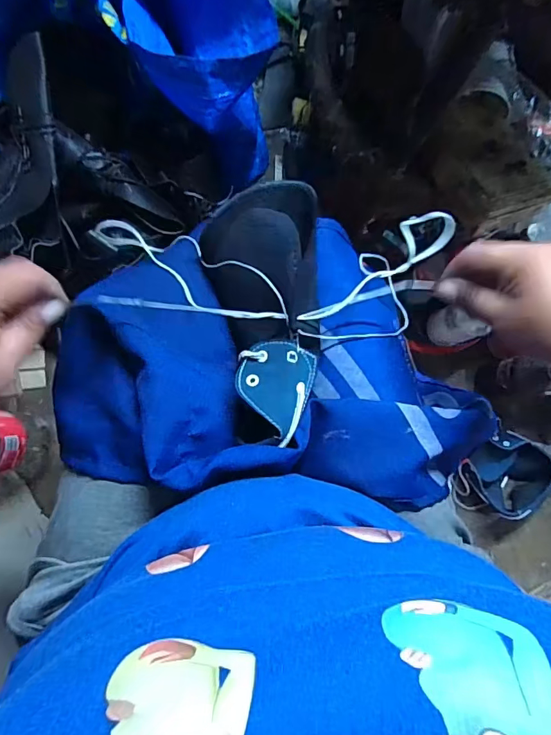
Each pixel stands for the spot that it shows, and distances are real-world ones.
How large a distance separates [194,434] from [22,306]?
0.450 ft

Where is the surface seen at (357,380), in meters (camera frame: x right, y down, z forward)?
(0.064, 0.010, 0.347)

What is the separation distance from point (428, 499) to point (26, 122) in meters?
0.635

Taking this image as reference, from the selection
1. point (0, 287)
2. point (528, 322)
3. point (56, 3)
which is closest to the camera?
point (0, 287)

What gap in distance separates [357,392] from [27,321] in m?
0.233

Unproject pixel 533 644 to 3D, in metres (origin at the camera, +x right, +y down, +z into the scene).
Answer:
(0.088, 0.095, 0.153)

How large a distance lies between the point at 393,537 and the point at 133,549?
16.5 centimetres

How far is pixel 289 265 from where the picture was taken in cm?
32.5

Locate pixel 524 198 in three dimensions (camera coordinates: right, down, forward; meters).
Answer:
(0.273, -0.185, 0.487)

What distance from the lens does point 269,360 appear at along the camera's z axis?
333 millimetres

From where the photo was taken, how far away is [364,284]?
1.156ft

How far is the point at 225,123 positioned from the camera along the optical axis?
56.4 centimetres

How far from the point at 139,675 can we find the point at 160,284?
269 mm

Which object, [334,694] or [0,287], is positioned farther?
[0,287]

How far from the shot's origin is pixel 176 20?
616mm

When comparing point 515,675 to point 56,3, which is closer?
point 515,675

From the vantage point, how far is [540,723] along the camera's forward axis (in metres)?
0.134

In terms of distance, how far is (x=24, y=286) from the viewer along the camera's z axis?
0.855 ft

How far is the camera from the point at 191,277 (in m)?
0.365

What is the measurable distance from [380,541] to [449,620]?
7.4 cm

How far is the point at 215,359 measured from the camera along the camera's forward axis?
1.130 ft

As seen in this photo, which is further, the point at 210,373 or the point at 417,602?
the point at 210,373

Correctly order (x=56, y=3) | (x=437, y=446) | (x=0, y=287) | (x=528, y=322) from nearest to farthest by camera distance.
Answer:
(x=0, y=287), (x=528, y=322), (x=437, y=446), (x=56, y=3)
